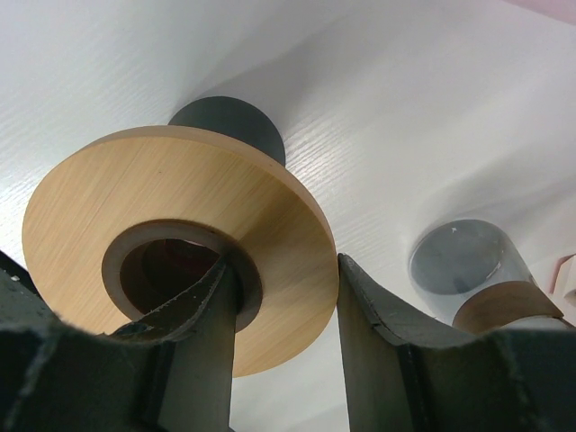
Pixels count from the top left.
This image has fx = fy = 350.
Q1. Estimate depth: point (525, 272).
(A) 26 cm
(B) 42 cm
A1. (A) 26 cm

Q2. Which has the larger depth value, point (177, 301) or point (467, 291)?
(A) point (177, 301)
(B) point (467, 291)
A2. (B) point (467, 291)

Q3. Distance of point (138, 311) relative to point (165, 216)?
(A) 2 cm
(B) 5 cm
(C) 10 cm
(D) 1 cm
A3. (B) 5 cm

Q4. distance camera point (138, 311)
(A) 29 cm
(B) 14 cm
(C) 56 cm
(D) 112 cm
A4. (B) 14 cm

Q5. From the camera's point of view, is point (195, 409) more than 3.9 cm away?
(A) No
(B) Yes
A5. (B) Yes

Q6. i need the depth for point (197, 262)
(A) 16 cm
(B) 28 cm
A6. (A) 16 cm

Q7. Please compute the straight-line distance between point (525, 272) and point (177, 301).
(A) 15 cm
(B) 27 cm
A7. (B) 27 cm

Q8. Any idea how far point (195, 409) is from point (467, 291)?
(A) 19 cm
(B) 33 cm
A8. (B) 33 cm

